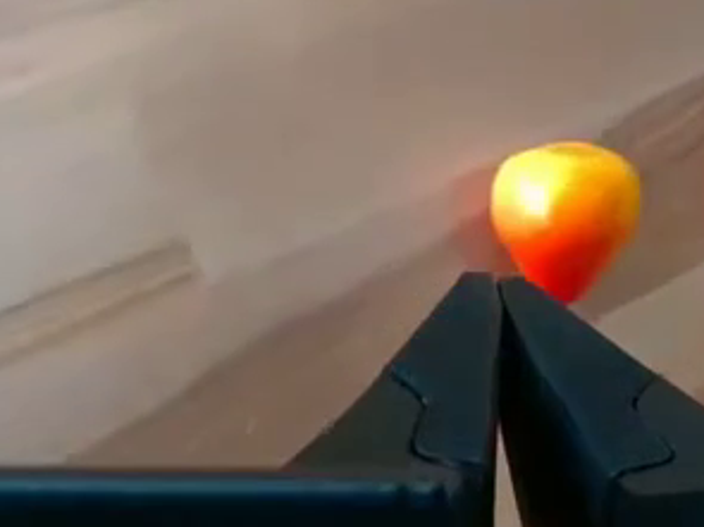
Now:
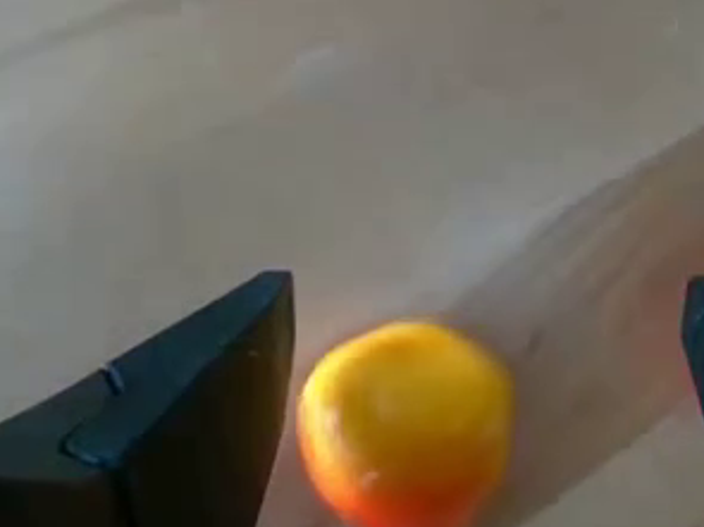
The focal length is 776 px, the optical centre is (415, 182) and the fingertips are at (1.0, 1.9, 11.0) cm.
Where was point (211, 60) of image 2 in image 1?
out of view
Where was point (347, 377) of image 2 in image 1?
[532, 164]
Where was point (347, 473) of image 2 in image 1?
[532, 221]
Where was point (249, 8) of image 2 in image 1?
out of view
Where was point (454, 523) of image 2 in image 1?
[598, 269]
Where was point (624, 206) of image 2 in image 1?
out of view
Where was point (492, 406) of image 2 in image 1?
[630, 195]
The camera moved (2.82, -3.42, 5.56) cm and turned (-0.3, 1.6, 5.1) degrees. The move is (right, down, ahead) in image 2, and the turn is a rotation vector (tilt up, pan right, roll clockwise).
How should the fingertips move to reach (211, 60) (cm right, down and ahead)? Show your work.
In image 1: out of view, so can't triangulate
Estimated depth ≈ 13.2 cm
Right of the camera = (x − centre x) × depth / focal length = (211 − 415) × 13.2 / 776 = -3.5 cm
Down from the camera = (y − centre y) × depth / focal length = (60 − 182) × 13.2 / 776 = -2.1 cm
Offset = (right, down, depth) − fingertips = (-3.5, -2.1, 13.2) − (1.0, 1.9, 11.0) = (-4.5, -4.0, 2.2) cm
Is that point where the fingertips would close? no
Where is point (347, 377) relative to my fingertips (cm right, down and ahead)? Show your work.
In image 1: (532, 164)
Lens distortion: small
Corrected for the turn = (532, 164) rotated by (0.3, -1.6, -5.1) degrees = (508, 151)
Shift in y = 151 − 377 = -226 px
Pixels from centre = 151 − 182 = -31 px
Depth = (focal length × move down − pixels from centre × move ahead) / shift = (776 × (-3.42) − (-31) × 5.56) / (-226) = (-2653.92 − (-172.36)) / (-226) = -2481.56 / (-226) = 11.0 cm
Right of the camera = (x − centre x) × depth / focal length = (347 − 415) × 11.0 / 776 = -1.0 cm
Down from the camera = (y − centre y) × depth / focal length = (377 − 182) × 11.0 / 776 = 2.8 cm
Offset = (right, down, depth) − fingertips = (-1.0, 2.8, 11.0) − (1.0, 1.9, 11.0) = (-2.0, 0.9, 0.0) cm
Is that point where the fingertips would close? yes
